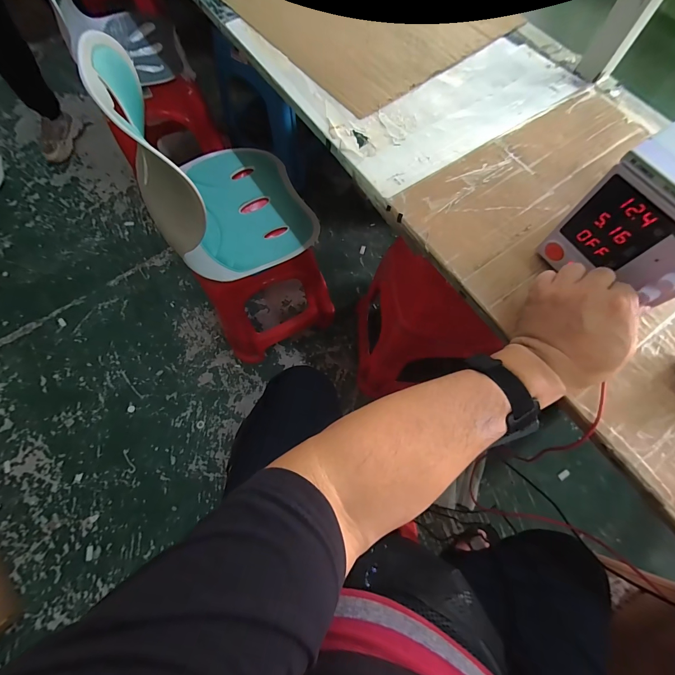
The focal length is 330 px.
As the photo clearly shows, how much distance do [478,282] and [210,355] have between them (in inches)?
38.53

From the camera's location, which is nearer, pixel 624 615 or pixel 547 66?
pixel 547 66

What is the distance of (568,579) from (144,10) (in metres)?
2.181

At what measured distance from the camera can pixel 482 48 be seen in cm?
54.8

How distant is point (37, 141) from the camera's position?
4.947 ft

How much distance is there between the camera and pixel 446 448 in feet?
0.854

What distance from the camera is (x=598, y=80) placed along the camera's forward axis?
520 millimetres

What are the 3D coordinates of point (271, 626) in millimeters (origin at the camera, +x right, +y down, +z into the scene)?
(-32, 140, 161)

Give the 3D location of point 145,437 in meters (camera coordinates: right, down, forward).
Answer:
(-0.617, 0.320, 1.058)

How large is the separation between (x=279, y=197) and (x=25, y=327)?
3.628 feet

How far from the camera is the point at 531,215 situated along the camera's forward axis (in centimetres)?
43.3

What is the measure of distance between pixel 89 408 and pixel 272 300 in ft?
2.291

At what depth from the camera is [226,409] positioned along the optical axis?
1085 mm

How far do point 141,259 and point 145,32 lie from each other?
27.63 inches

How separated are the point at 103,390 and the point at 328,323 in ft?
2.594

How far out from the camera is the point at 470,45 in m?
0.555

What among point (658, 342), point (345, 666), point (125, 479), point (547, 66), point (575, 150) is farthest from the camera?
point (125, 479)

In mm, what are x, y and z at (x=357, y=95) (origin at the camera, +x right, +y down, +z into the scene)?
(31, -379, 516)

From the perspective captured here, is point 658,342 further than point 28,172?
No

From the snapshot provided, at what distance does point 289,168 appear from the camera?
4.139 ft

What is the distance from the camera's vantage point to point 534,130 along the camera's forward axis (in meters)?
0.480

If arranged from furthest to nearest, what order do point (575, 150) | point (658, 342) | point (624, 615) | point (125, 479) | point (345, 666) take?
point (125, 479) → point (624, 615) → point (575, 150) → point (658, 342) → point (345, 666)

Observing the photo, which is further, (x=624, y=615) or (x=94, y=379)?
(x=94, y=379)
